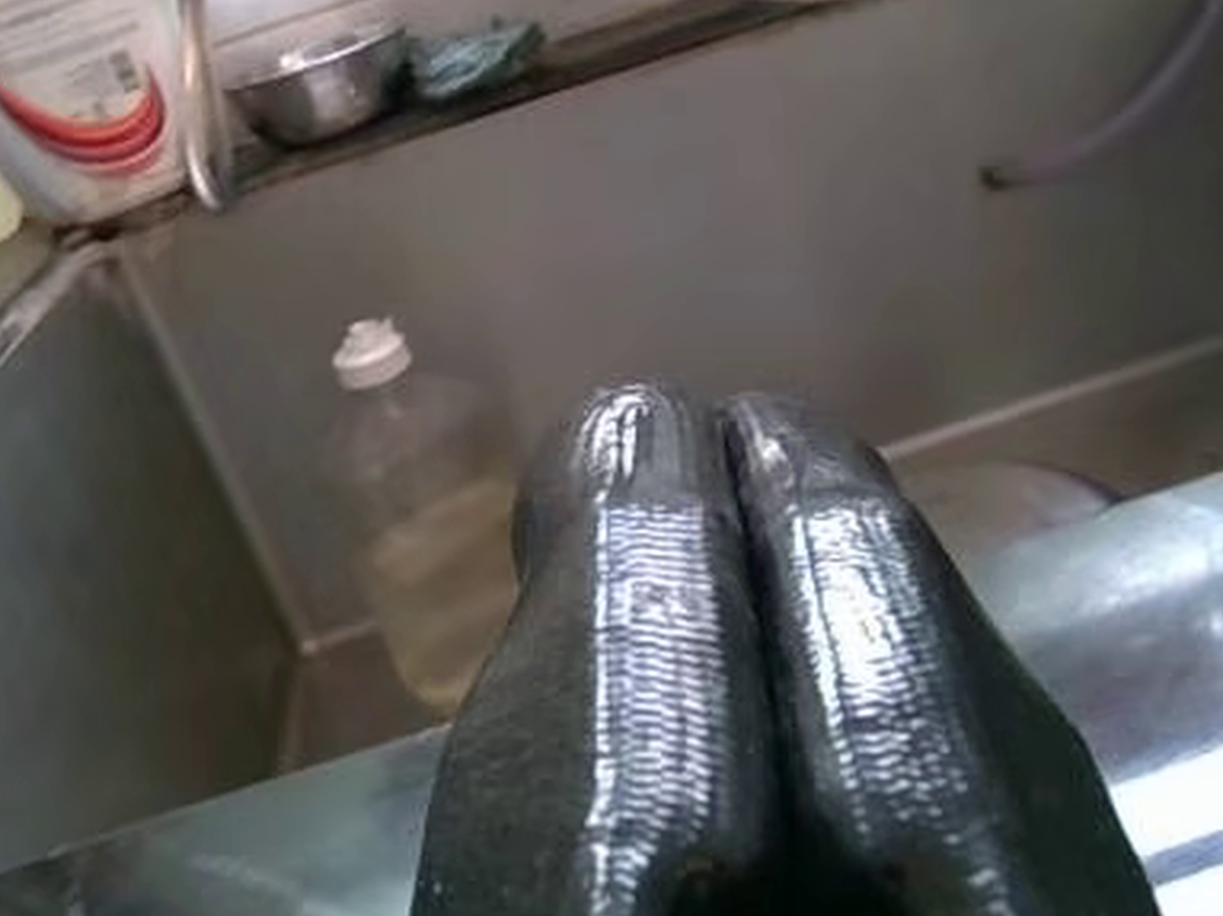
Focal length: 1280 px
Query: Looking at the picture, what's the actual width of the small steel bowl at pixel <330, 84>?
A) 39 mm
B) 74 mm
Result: A
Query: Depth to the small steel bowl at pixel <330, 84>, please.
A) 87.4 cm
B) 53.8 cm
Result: B
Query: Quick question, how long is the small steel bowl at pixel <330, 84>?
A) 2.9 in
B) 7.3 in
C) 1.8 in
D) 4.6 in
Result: A
